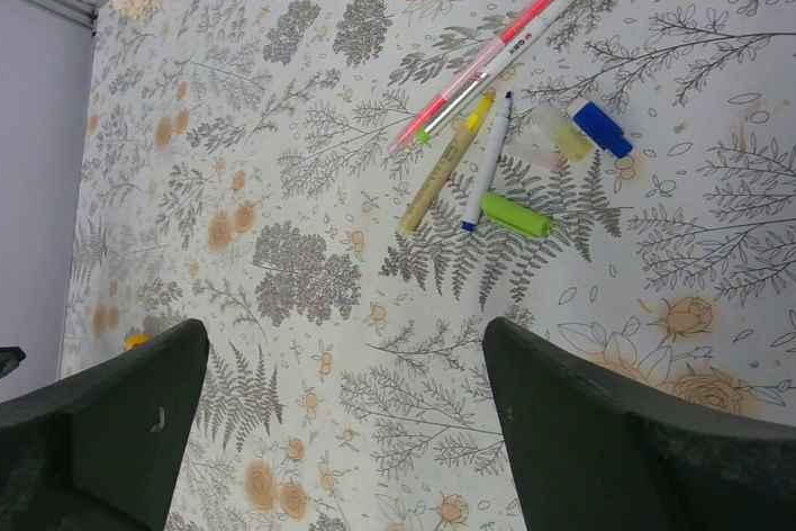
- Which side edge, right or left, would the dark blue cap at x=602, y=129 leave the frame through if it took the longest horizontal path out?
- Left.
- If the dark blue cap at x=602, y=129 and the pink-red pen at x=480, y=61 got mixed up and traded places, where would the dark blue cap at x=602, y=129 sit relative to the pink-red pen at x=480, y=61 afterward, left or right?
- Left.
- A scan reads the image's pixels row by row starting from the bottom. Which does it reach first, the lime green cap at x=515, y=214 or the pink-red pen at x=480, y=61?
- The lime green cap.
- Turn the image a quarter turn counterclockwise. Which of the lime green cap at x=515, y=214 or the dark blue cap at x=602, y=129 would then be further right?
- The lime green cap.
